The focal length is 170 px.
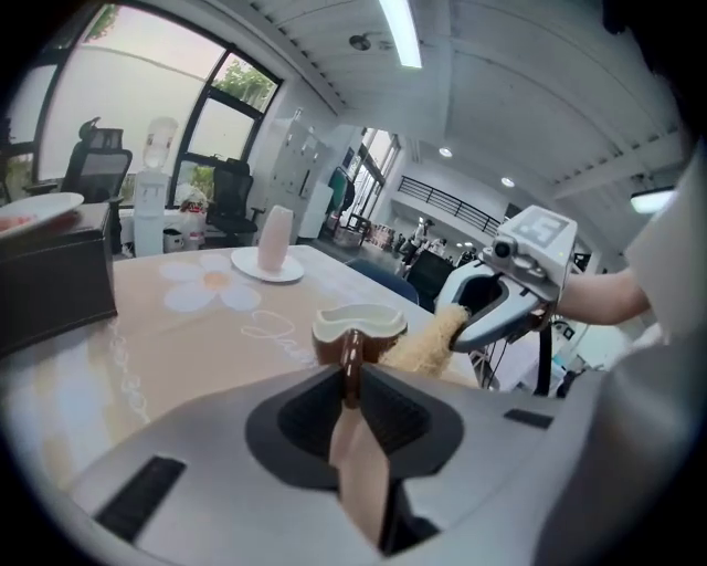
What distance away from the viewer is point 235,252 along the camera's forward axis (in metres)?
0.310

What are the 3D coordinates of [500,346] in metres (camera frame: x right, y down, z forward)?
(1.436, 0.611, 1.213)

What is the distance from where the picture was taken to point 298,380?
7.9 centimetres

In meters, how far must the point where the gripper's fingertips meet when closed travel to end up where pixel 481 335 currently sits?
0.104

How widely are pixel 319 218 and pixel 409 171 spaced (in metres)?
2.816

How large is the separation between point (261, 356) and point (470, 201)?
15.687 ft

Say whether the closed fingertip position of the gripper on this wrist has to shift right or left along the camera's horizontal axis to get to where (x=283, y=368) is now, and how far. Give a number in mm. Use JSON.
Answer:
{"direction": "left", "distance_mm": 78}

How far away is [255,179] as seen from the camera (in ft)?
5.835

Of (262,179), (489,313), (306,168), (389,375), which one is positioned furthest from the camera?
(306,168)

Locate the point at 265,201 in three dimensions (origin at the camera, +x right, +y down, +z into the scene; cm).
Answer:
(-104.9, -100.5, 182.5)

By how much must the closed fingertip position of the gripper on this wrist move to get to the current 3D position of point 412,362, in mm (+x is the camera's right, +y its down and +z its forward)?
(41, 9, 9)

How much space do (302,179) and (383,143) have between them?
3146 mm

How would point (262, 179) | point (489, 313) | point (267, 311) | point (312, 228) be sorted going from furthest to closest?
1. point (312, 228)
2. point (262, 179)
3. point (267, 311)
4. point (489, 313)

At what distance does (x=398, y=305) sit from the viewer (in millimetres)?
440

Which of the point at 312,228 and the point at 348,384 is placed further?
the point at 312,228

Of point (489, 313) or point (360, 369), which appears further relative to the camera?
point (489, 313)

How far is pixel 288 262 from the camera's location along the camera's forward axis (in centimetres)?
38.7

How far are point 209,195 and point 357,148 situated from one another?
10.376 ft

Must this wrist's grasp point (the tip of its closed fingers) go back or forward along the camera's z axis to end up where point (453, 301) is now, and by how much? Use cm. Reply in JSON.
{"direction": "forward", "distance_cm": 4.4}

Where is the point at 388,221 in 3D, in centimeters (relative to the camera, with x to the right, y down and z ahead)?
(100.6, -161.9, 421.8)

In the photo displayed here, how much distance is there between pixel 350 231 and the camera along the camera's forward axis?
10.807ft

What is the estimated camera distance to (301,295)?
29.5cm

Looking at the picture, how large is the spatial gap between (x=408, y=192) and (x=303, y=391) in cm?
473.2

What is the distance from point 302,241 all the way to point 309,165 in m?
1.229

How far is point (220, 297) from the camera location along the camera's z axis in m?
0.199

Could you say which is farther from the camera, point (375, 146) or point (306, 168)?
point (375, 146)

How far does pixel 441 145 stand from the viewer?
1.910 metres
